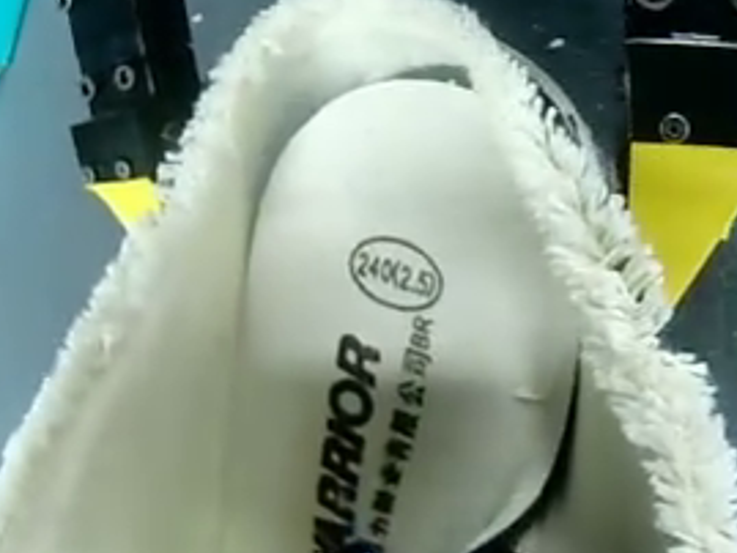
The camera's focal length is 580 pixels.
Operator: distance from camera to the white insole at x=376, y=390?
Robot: Around 101 millimeters.
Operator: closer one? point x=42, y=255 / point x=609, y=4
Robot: Point x=609, y=4, I think.
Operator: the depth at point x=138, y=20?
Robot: Looks like 93 millimeters.
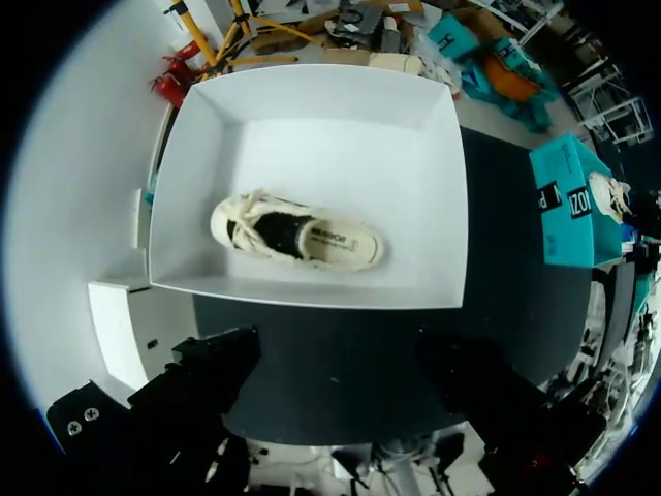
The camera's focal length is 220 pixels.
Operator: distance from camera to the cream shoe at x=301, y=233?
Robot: Around 259 millimeters.
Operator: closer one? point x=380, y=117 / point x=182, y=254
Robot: Point x=182, y=254, I think.
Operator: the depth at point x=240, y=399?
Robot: Looks like 346 millimeters.
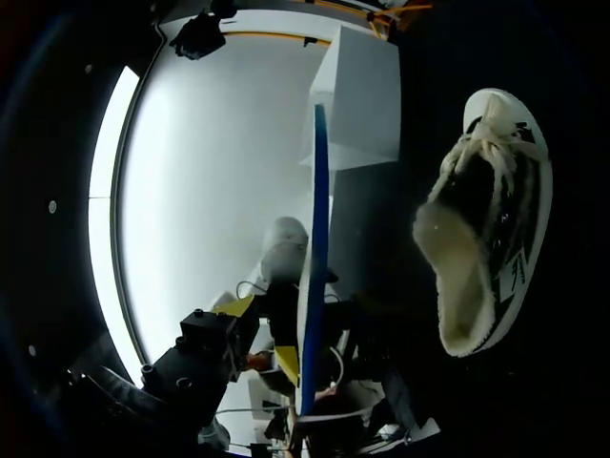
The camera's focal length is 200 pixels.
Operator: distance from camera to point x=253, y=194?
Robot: Around 1566 millimeters.
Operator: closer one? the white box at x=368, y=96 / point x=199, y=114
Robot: The white box at x=368, y=96, I think.
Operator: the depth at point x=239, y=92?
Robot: Looks like 1409 millimeters.
